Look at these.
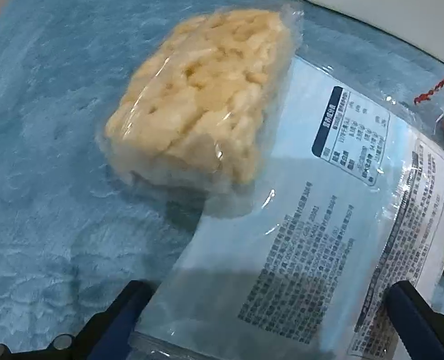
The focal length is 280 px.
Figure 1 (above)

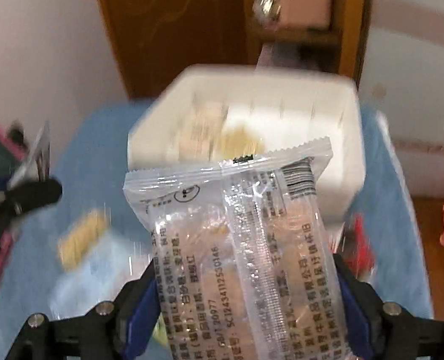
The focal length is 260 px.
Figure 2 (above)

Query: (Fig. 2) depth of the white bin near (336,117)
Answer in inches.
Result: 17.1 inches
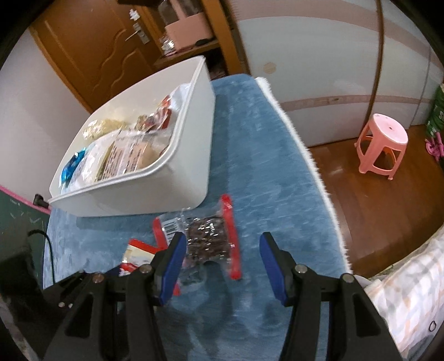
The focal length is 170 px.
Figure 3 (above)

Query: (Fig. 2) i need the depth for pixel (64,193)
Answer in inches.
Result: 16.6 inches
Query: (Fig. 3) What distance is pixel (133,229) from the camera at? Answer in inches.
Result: 7.6 inches
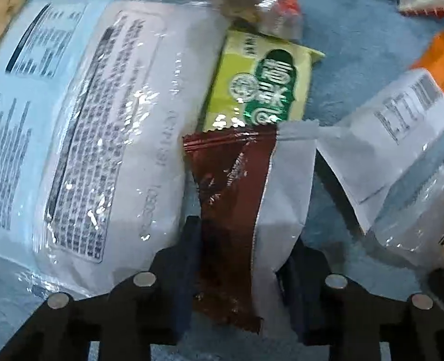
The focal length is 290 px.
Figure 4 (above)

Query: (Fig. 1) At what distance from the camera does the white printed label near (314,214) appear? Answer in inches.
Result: 3.7 inches
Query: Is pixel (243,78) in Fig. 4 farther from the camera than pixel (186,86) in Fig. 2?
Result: no
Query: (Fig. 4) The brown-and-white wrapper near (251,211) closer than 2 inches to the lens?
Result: no
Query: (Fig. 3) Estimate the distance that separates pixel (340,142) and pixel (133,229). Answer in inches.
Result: 46.8 inches
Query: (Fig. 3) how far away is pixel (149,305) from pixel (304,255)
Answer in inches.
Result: 4.9 inches
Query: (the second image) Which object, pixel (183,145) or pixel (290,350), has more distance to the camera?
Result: pixel (183,145)
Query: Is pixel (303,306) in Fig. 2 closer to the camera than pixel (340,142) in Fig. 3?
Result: yes
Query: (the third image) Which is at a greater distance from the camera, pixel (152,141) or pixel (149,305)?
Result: pixel (152,141)
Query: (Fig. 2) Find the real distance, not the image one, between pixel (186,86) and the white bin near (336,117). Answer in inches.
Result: 11.3 inches
